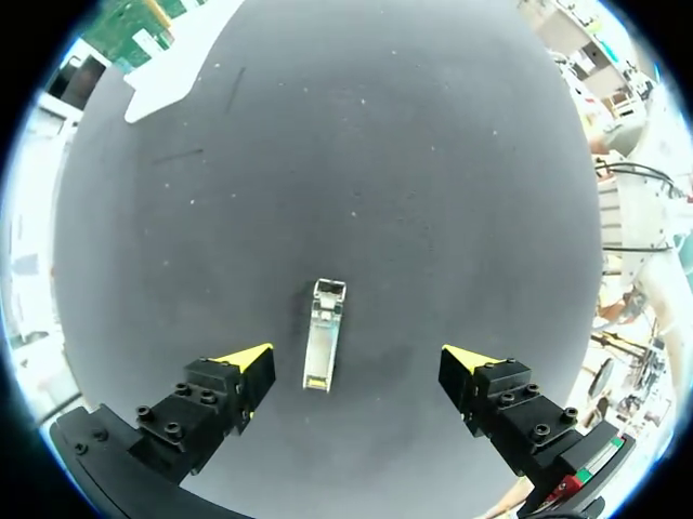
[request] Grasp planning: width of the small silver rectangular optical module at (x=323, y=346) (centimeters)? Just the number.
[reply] 1.4
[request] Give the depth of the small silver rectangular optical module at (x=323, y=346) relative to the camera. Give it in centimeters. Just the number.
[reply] 10.5
